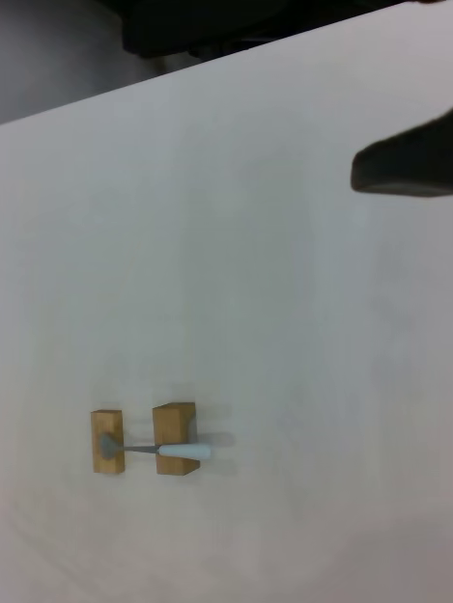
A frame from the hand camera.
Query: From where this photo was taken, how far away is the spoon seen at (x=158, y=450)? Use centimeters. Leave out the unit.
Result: 54.1
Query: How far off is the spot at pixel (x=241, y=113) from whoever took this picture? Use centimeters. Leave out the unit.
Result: 55.0
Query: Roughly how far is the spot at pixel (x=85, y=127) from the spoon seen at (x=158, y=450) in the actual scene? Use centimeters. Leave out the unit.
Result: 35.2
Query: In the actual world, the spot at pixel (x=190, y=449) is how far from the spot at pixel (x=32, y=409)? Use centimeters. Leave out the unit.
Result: 24.0
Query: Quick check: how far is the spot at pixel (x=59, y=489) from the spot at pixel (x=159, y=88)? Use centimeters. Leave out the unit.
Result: 44.2
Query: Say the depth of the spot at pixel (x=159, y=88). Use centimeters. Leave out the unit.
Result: 59.6
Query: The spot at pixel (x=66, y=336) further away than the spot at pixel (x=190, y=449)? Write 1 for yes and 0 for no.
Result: 1
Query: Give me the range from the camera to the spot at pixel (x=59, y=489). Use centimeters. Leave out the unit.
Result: 65.5
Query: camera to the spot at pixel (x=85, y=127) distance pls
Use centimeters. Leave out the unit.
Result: 64.3
